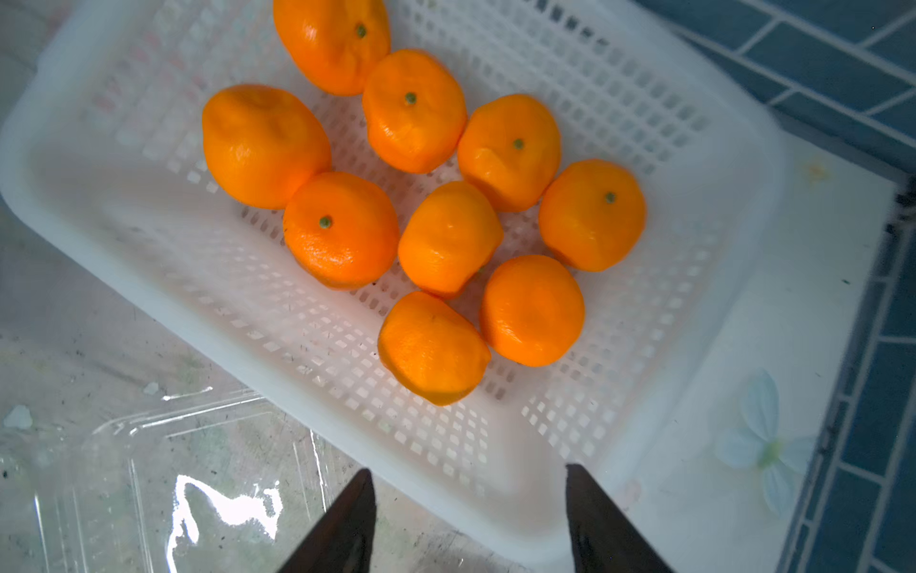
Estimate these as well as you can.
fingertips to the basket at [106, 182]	24 cm
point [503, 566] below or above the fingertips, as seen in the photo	below
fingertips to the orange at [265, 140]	21 cm
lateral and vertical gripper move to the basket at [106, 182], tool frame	20 cm left / 6 cm up
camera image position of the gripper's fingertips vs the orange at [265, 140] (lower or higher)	lower
